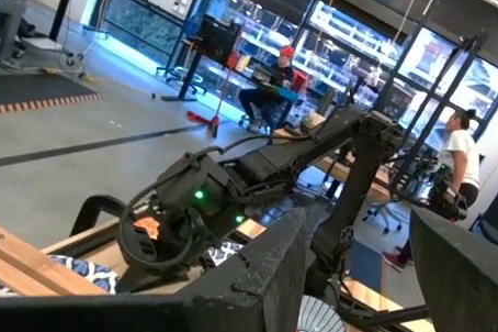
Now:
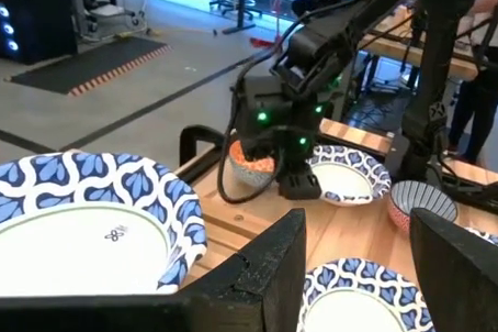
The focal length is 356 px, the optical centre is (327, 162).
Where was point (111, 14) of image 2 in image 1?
[45, 48]
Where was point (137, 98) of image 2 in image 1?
[42, 138]
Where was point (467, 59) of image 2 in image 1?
[384, 185]
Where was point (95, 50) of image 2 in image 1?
[11, 77]
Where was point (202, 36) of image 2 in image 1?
[139, 96]
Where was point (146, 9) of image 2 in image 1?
[87, 54]
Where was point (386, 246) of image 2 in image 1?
out of view
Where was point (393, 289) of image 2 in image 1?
out of view
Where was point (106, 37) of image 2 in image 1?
[30, 68]
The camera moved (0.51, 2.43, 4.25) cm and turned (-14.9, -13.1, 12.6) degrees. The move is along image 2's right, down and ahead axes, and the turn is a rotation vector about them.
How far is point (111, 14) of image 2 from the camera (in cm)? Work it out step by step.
Same point in image 1: (45, 48)
Lens distortion: small
With the camera's turn undone = (45, 48) rotated by (14.9, 13.1, -12.6) degrees = (114, 17)
Shift in x = 114 - 111 = 3 px, too small to triangulate
Depth by eye ~ 356.1 cm
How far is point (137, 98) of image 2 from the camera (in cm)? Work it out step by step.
Same point in image 1: (42, 138)
Lens distortion: small
With the camera's turn undone = (42, 138) rotated by (14.9, 13.1, -12.6) degrees = (143, 101)
Shift in x = 143 - 137 = 6 px, too small to triangulate
Depth by eye ~ 260.7 cm
